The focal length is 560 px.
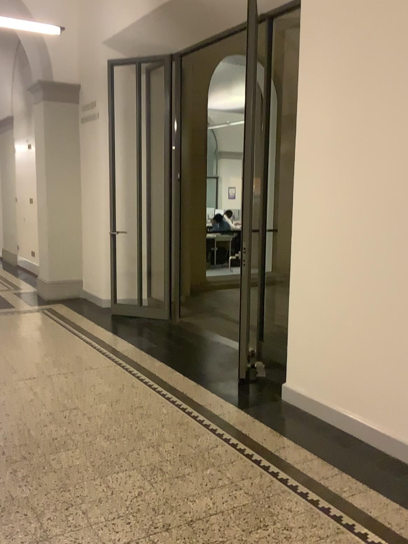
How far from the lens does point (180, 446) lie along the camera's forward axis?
136 inches

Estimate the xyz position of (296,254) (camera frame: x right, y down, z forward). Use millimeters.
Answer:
(662, -124, 4026)

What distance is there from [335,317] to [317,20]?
1.97 metres

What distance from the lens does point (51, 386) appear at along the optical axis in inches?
174

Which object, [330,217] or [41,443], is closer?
[41,443]

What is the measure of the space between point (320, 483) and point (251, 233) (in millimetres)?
2043

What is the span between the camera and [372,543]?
8.26ft

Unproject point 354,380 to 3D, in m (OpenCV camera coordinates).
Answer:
(0.97, 0.70, 3.64)

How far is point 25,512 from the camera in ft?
8.87

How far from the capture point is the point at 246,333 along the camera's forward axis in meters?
4.57

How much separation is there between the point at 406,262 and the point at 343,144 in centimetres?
89

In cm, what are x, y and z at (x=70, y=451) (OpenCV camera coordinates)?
(-80, 107, 335)

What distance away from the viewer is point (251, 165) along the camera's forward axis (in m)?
4.41

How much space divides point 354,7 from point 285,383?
104 inches

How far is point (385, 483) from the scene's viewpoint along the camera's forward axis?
3036 millimetres

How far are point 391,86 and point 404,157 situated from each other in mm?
423

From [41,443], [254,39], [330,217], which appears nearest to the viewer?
[41,443]

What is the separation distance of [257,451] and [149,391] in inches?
49.0

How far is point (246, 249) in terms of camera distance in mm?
4462

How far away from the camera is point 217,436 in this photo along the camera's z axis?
3.61 metres

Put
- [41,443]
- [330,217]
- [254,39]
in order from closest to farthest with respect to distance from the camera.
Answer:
[41,443]
[330,217]
[254,39]

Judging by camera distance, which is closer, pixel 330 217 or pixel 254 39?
pixel 330 217
